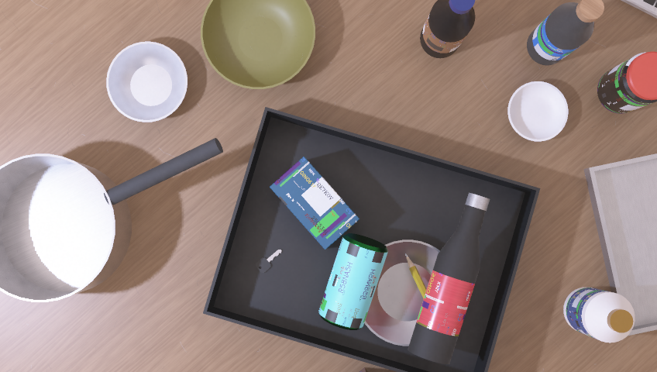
Q1. How far off is the bottle at (563,31) from whoever took this picture in m?
A1. 1.18 m

Q2. distance from camera to the can at (352,281) in m?
A2. 1.23 m

Q3. Find the distance between the pot at (70,222) and the camera. (in m)
A3. 1.32 m

